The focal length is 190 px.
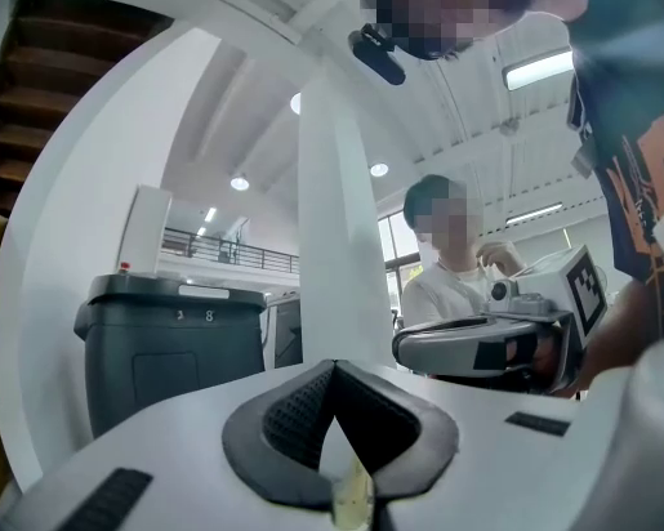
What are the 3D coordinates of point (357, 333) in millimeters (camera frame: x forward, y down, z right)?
(507, 184, 70)

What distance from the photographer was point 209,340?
45.9cm

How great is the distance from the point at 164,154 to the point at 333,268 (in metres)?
1.41

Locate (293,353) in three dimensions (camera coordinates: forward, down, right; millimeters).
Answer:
(911, 441, -193)

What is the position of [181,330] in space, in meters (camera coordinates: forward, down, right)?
(0.405, 0.164, -0.378)

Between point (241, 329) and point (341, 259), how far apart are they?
1.238 ft

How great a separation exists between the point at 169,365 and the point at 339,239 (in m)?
0.60

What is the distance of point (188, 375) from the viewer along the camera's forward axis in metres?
0.39

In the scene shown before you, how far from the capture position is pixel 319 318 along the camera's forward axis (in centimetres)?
63.3

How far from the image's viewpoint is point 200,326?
448 mm

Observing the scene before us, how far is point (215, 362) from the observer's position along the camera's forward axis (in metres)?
0.46

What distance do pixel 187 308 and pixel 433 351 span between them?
54.6cm

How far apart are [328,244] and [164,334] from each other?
0.55 meters

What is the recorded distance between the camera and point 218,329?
487mm

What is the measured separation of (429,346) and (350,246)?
493mm

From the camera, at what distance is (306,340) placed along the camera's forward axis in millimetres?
661

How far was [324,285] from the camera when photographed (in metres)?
0.64

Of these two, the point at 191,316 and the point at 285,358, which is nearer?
the point at 191,316

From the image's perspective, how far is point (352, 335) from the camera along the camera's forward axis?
516 mm
